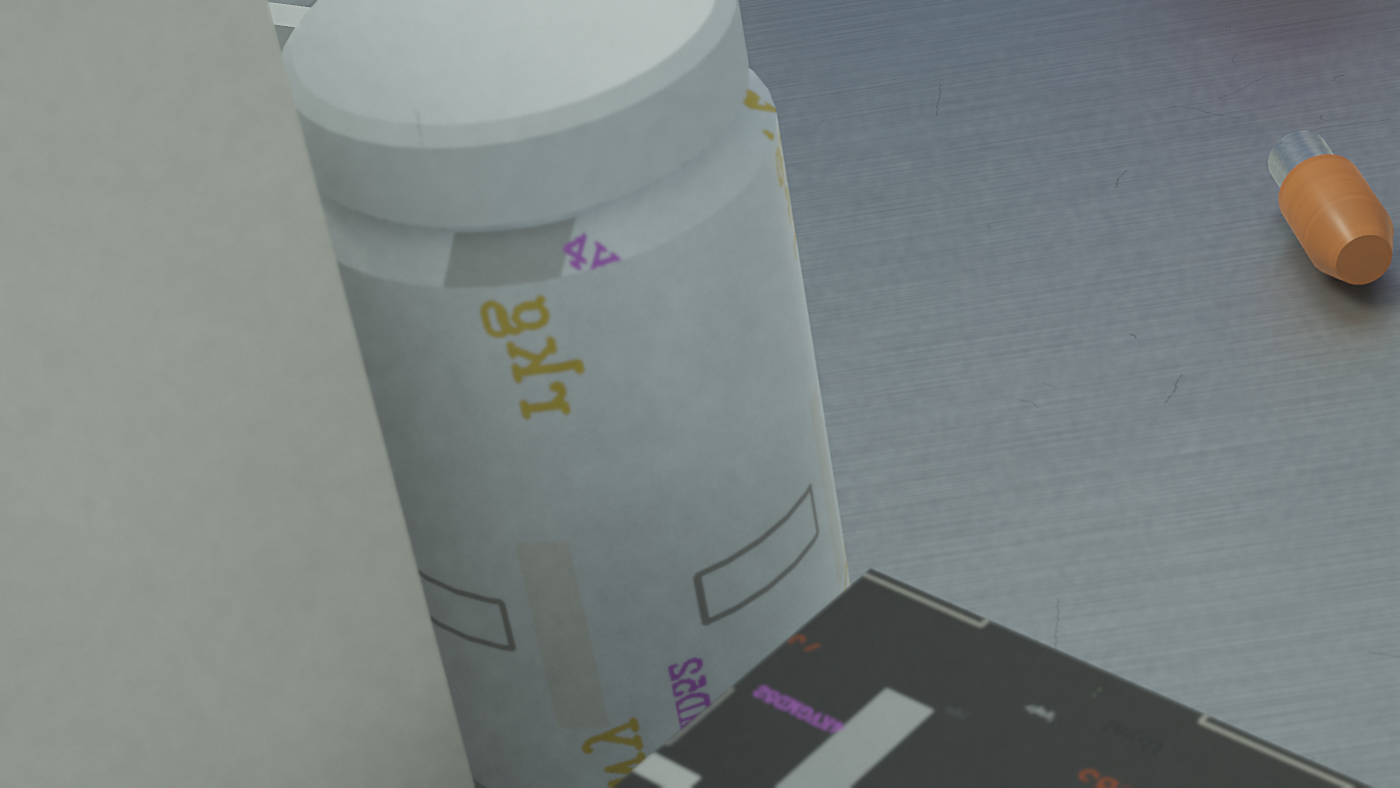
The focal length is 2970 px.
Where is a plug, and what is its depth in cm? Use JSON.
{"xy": [1331, 209], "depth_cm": 50.4}
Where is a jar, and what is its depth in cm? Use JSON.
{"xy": [577, 356], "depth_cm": 36.0}
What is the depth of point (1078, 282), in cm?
52.3
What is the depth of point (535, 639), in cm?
38.7
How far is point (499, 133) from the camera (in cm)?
34.6
